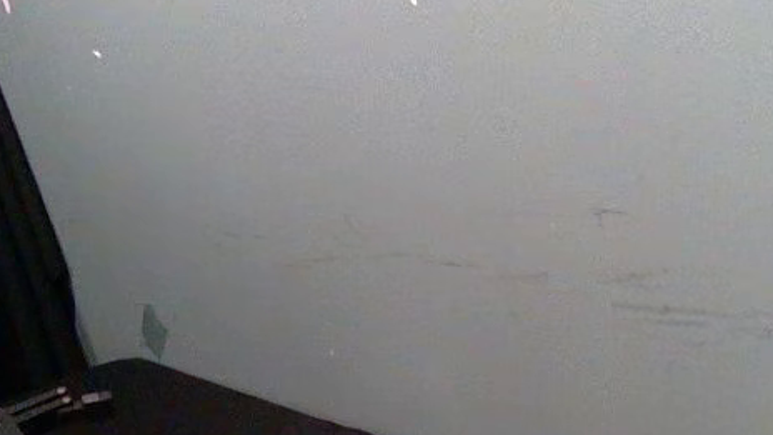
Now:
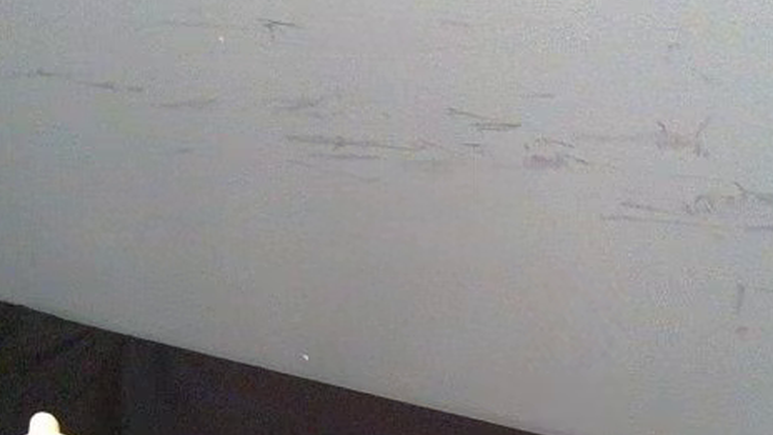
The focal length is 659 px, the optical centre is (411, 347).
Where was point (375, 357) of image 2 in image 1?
out of view
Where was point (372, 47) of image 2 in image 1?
[702, 228]
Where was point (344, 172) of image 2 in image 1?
[670, 335]
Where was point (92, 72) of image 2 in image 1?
[441, 253]
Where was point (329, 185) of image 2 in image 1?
[654, 347]
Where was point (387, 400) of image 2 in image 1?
out of view
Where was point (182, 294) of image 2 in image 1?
[507, 433]
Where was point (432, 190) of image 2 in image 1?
[765, 354]
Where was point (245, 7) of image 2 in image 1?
[578, 199]
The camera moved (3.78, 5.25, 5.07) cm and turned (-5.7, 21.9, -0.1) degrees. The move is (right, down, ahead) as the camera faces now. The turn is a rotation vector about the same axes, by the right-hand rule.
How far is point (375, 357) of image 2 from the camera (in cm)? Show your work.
Match in image 1: out of view, so can't triangulate
Depth by eye ≈ 43.1 cm
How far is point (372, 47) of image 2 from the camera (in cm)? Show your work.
Match in image 1: (702, 228)
Lens distortion: small
Without the rotation = (702, 228) rotated by (5.7, -21.9, 0.1) degrees = (436, 172)
Disparity in y = 172 - 47 = 125 px
Pixels from centre = 172 - 347 = -175 px
Depth = (focal length * move down - pixels from centre * move ahead) / disparity = (659 * 5.25 - (-175) * 5.07) / 125 = (3459.75 - (-887.25)) / 125 = 4347 / 125 = 34.8 cm
